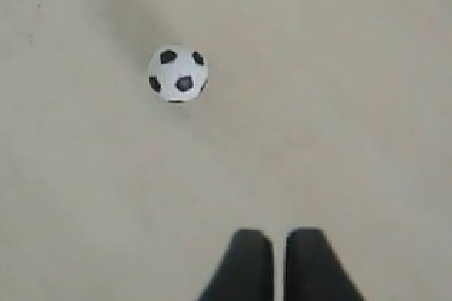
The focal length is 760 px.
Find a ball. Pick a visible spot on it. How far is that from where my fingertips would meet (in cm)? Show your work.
Where the fingertips would meet: pixel (284, 280), depth: about 12.0 cm
Ball: pixel (176, 69), depth: about 42.4 cm
Ahead = object depth - fingertip depth = 42.4 - 12.0 = 30.4 cm
Right of the fingertips: about -6.2 cm
Down from the fingertips: about -3.7 cm
Straight-line distance = sqrt(ahead^2 + right^2 + down^2) = sqrt(30.4^2 + (-6.2)^2 + (-3.7)^2) = 31.2 cm
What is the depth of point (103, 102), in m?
0.459
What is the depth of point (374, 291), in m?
0.407
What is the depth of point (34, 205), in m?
0.433
